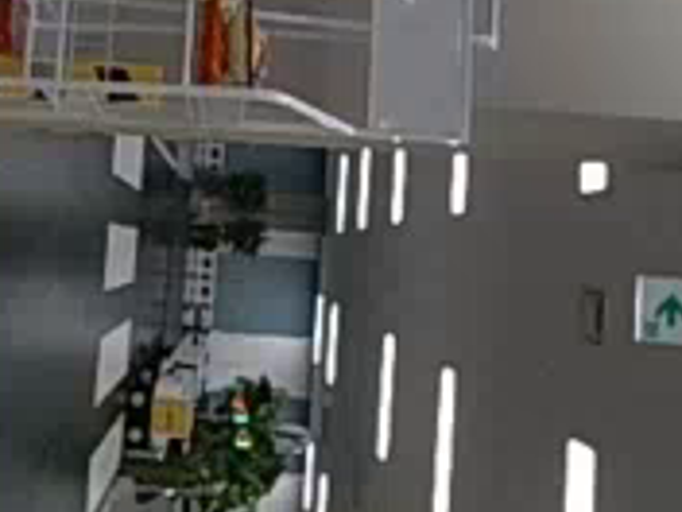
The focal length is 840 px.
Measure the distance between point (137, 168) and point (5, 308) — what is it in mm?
4328

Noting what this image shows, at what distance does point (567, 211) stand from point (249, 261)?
6.71 m

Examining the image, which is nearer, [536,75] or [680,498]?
[536,75]

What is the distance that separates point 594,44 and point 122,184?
5.21m

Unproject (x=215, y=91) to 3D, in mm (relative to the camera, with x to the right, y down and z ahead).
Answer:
(-208, -272, 1366)

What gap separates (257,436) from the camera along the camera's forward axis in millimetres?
9323

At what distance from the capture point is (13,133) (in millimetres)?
3538

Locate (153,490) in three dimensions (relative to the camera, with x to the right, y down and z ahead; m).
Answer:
(-1.967, 2.447, 8.738)

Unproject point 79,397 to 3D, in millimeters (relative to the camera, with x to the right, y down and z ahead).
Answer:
(-1822, 1000, 5721)

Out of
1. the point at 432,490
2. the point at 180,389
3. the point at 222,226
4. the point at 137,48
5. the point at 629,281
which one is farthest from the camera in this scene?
the point at 222,226

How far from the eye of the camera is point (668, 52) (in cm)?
223.7

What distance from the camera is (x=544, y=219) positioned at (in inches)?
196.13

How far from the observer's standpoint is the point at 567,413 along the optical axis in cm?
455.2

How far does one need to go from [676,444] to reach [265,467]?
20.656 feet

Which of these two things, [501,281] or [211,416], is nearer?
[501,281]

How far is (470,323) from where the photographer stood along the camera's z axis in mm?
6280

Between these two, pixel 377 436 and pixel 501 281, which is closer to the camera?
pixel 501 281

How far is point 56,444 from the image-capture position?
16.507 ft

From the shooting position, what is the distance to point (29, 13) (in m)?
1.49

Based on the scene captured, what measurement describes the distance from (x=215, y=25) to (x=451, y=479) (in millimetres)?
5623

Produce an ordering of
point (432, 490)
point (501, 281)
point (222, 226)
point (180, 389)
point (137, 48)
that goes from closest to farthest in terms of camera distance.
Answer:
1. point (137, 48)
2. point (501, 281)
3. point (432, 490)
4. point (180, 389)
5. point (222, 226)

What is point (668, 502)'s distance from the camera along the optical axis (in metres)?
3.58

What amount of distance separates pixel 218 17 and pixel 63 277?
382.0cm
